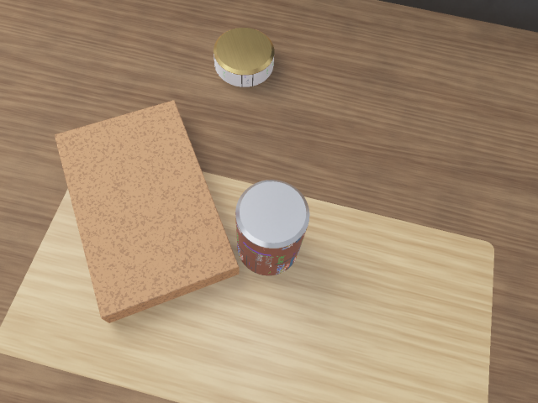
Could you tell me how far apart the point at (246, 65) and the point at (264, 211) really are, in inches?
10.3

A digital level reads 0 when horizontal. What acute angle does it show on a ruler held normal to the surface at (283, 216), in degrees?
90

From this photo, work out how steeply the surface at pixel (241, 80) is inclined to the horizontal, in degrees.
90

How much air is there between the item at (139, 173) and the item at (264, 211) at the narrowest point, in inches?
0.3

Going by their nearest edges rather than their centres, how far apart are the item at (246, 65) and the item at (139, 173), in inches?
3.3

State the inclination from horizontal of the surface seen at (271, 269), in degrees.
90

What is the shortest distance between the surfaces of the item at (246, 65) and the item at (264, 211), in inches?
7.8

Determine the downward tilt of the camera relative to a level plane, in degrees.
66

